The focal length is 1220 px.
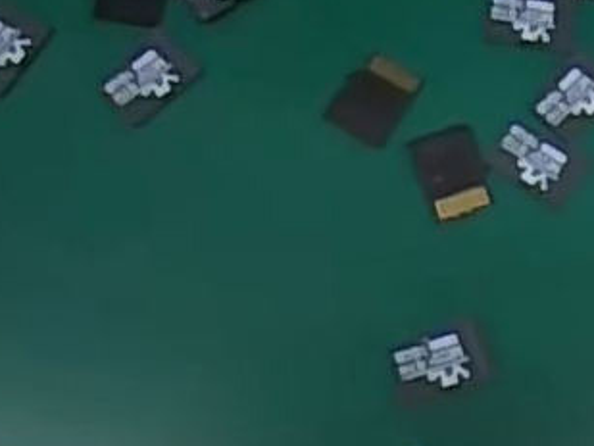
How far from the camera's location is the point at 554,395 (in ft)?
0.62

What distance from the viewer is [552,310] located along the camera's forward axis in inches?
7.64

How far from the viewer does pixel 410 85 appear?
0.671 feet

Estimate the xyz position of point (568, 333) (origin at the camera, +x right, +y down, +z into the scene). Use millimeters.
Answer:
(43, 18, 193)

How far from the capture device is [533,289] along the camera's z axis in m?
0.20

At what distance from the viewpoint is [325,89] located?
204 millimetres

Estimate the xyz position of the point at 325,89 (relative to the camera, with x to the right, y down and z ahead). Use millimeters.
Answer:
(5, -22, 204)

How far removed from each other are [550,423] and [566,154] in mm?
45

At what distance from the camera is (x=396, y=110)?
203mm

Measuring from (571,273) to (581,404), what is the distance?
0.069 ft

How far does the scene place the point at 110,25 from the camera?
0.677ft

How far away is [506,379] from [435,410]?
0.041 ft

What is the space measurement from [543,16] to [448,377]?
0.07 meters

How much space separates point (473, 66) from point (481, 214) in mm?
26

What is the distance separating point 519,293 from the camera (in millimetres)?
195

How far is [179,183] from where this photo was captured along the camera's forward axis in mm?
201

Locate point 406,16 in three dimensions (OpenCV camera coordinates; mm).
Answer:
(19, -35, 208)

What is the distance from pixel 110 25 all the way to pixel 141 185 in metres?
0.03
